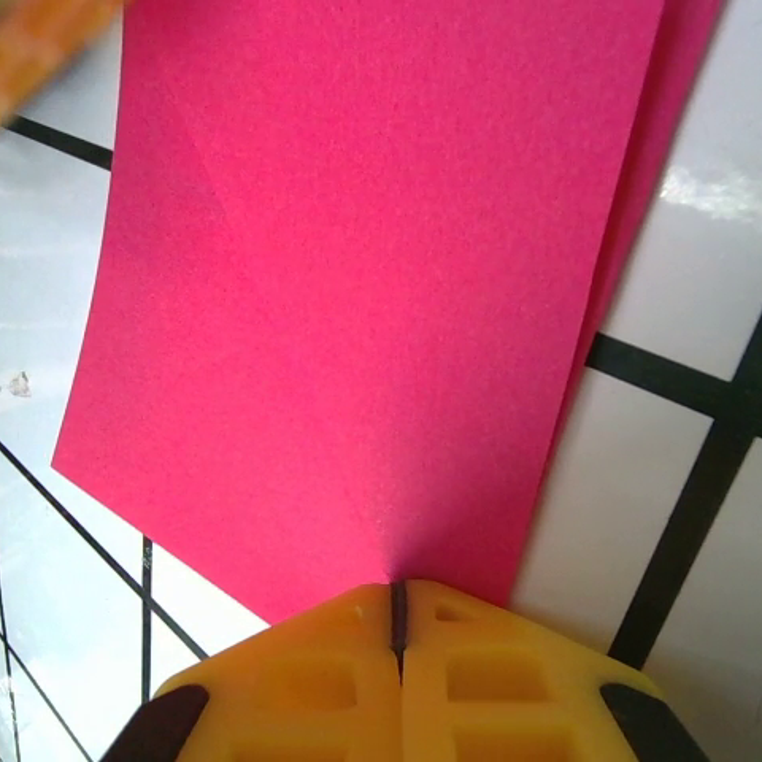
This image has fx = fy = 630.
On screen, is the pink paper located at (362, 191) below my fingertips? No.
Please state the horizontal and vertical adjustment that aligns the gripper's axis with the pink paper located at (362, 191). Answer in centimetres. Move the gripper 0.5 centimetres left and 5.9 centimetres up.
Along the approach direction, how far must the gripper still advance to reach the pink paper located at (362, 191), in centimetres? 1.3 centimetres ahead.
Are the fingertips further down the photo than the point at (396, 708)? No.
